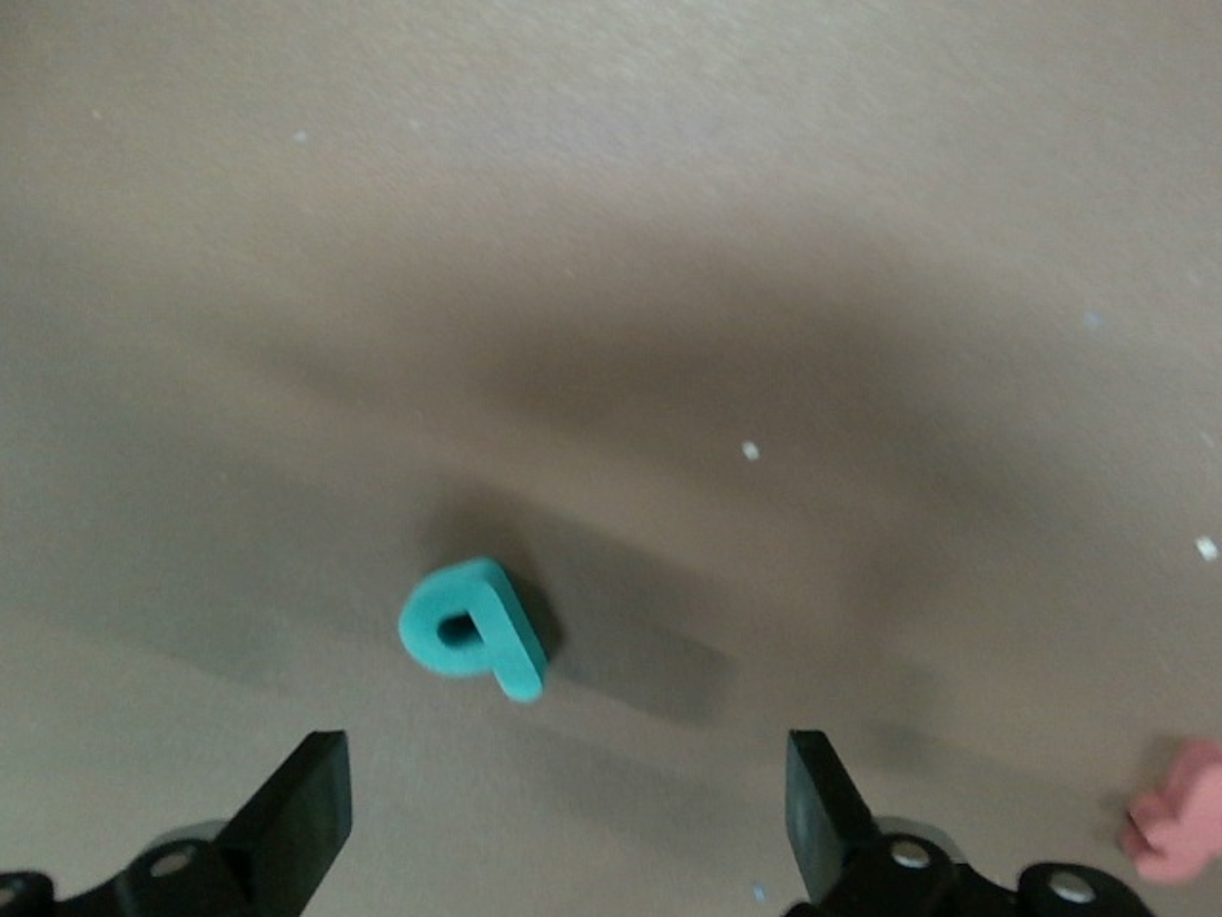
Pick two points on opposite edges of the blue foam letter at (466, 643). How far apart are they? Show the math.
Real size ≈ 2.5 cm
Edges: (422, 665), (525, 616)
Size in pixels = √((525 − 422)² + (665 − 616)²) = 114 px
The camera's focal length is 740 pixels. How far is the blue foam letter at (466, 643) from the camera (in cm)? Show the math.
Depth = focal length × real size ÷ size in pixels = 740 × 2.5 ÷ 114 = 16.2 cm
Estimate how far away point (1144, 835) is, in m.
0.163
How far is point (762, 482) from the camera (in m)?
0.145
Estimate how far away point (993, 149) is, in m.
0.119
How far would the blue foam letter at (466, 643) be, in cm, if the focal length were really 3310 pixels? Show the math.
Depth = focal length × real size ÷ size in pixels = 3310 × 2.5 ÷ 114 = 72.6 cm
